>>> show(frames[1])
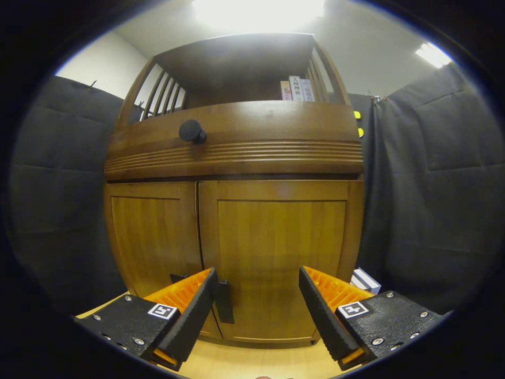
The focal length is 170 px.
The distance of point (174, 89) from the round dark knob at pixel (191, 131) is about 61cm.
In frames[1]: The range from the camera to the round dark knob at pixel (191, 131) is 23cm.
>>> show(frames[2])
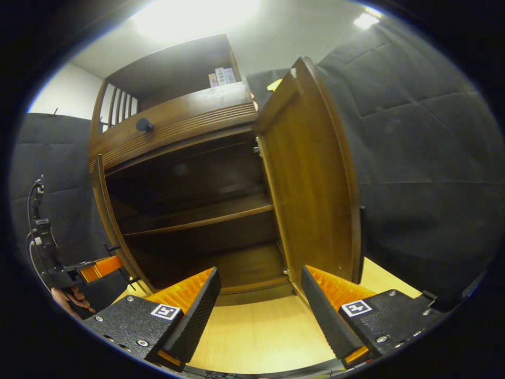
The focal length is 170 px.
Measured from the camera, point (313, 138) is 16cm away.
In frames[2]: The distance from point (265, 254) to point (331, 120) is 69cm.
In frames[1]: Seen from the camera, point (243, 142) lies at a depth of 26cm.
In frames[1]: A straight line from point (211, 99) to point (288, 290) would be 81cm long.
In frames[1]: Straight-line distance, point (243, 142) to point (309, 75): 49cm.
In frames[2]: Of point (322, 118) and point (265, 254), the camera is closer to point (322, 118).
